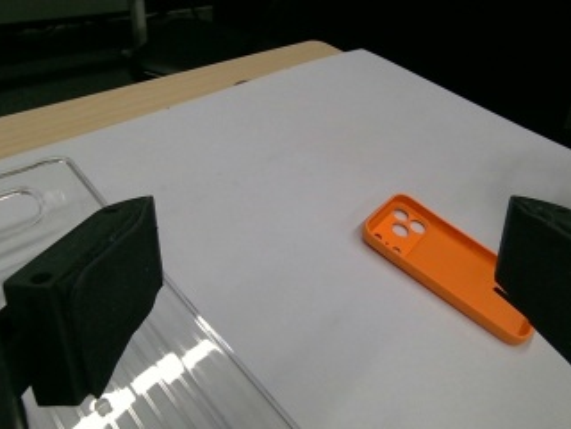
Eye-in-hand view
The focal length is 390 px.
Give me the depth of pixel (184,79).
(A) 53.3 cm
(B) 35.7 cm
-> A
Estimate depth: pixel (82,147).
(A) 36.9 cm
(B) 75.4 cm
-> A
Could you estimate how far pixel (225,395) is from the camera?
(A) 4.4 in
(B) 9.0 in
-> B
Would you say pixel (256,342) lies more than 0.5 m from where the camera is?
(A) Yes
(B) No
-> B
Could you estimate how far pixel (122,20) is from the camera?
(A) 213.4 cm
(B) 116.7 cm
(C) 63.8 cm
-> A
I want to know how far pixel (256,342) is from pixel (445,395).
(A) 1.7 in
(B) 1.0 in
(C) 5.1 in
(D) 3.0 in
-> C
